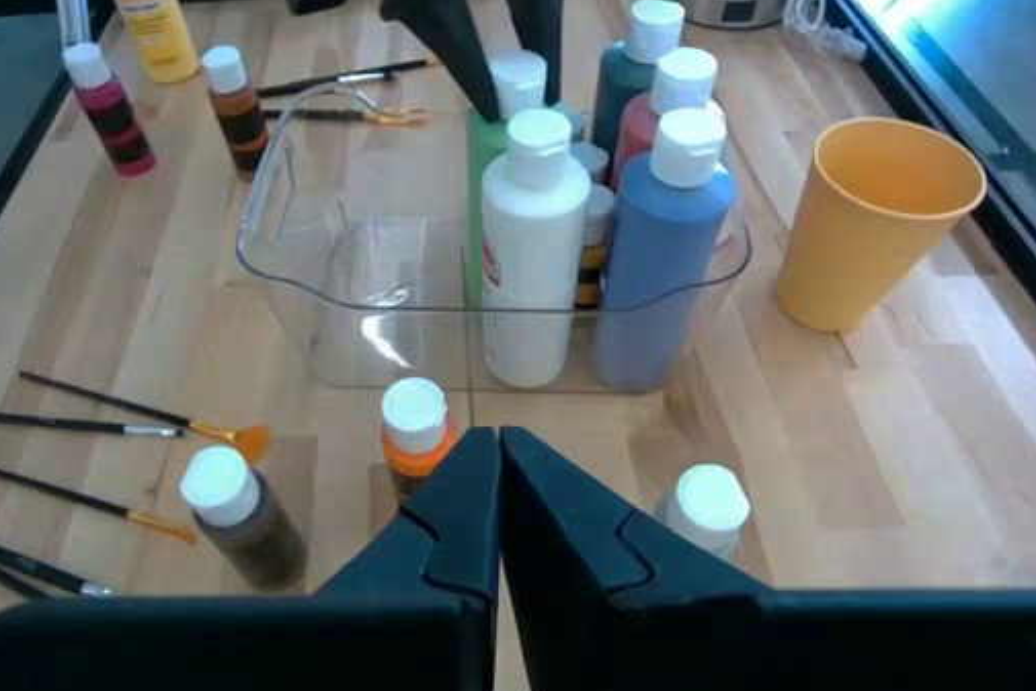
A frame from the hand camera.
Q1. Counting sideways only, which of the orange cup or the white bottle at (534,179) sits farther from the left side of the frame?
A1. the orange cup

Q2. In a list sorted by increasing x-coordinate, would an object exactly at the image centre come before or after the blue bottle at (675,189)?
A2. before

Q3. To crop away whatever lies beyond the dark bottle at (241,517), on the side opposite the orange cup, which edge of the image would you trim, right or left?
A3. left

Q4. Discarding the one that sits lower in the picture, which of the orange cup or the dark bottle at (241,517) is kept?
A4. the orange cup

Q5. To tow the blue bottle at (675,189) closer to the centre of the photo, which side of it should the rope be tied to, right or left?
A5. left

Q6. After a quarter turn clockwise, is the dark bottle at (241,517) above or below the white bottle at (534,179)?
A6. above

